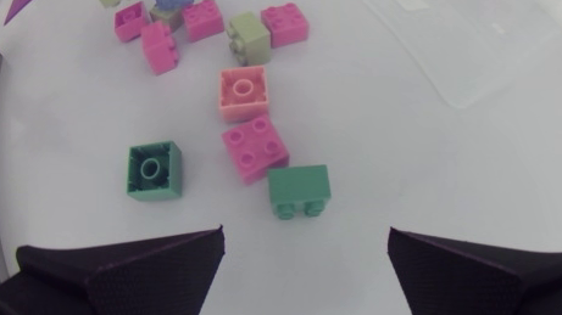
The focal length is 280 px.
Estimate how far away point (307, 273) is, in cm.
15.6
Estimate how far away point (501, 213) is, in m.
0.18
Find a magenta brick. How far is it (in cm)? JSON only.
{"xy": [251, 140], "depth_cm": 16.1}
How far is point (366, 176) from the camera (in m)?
0.18
